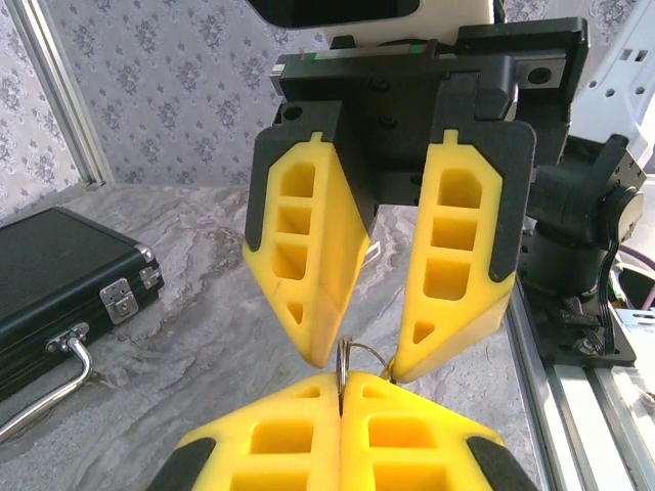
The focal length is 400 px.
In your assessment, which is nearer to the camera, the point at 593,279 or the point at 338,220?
the point at 338,220

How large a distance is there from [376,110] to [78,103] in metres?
0.804

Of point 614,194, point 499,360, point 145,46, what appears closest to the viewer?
point 614,194

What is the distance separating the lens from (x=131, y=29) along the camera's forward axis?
652 millimetres

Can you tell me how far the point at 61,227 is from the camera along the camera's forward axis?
44.2 centimetres

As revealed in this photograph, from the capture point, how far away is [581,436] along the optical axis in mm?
270

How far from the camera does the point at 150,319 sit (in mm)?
399

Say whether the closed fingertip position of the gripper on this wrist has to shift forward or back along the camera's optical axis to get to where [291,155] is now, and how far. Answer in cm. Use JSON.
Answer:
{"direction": "forward", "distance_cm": 2.7}

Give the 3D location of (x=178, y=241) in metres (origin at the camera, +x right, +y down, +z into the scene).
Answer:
(-0.202, -0.006, 0.525)

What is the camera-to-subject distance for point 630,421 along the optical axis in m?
0.276

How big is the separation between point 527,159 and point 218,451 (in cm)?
9.2

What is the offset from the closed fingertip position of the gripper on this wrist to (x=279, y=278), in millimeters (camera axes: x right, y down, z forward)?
(-16, -26, 22)

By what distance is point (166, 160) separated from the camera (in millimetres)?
775

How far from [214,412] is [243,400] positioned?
2.3 centimetres

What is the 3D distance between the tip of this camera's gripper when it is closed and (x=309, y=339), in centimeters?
2.1

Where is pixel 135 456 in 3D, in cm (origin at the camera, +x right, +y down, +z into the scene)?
(-13.8, 14.8, 27.9)

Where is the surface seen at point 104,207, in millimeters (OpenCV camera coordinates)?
(-362, -62, 633)

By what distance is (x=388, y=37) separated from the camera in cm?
12.5

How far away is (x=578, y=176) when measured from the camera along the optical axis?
30.4cm

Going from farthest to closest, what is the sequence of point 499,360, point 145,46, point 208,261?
point 145,46 → point 208,261 → point 499,360

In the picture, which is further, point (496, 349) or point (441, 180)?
point (496, 349)

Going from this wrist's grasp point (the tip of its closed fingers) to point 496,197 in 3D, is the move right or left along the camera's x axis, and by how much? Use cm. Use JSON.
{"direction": "right", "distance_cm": 3.9}

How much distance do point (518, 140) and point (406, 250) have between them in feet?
1.245

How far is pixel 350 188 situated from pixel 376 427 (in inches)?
3.22

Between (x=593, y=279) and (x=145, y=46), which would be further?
(x=145, y=46)

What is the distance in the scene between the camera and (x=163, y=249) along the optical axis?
0.513 m
